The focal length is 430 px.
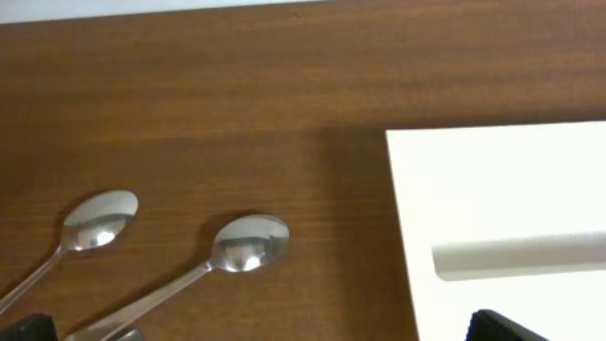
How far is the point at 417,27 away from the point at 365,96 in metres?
0.102

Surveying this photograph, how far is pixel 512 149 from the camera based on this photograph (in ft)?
1.113

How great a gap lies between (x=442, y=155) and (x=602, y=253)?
155 millimetres

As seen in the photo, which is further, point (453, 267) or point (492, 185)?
point (492, 185)

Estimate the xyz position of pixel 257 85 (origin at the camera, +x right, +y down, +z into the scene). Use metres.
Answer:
(-0.043, -0.078, 0.403)

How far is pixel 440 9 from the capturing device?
18.03 inches

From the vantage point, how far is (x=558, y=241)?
0.357 metres

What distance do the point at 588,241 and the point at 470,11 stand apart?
0.247 metres

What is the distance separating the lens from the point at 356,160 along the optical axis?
377 millimetres

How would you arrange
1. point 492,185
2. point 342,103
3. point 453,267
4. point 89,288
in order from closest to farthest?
point 89,288 → point 453,267 → point 492,185 → point 342,103

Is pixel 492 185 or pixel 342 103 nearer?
pixel 492 185

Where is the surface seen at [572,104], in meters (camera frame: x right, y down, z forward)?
(0.245, -0.060, 0.417)

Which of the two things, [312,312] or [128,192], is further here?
[128,192]

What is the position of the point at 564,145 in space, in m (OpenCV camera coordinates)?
(0.197, -0.018, 0.345)

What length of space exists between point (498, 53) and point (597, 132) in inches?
5.12

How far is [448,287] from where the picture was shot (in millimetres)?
296

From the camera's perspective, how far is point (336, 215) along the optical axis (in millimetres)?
354

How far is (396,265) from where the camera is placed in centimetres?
34.0

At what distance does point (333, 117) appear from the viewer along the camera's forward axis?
39.4 cm

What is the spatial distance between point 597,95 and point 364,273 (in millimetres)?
283

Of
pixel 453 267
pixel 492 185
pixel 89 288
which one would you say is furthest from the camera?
pixel 492 185

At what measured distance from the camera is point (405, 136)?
1.071 feet

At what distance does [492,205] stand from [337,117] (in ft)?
0.484
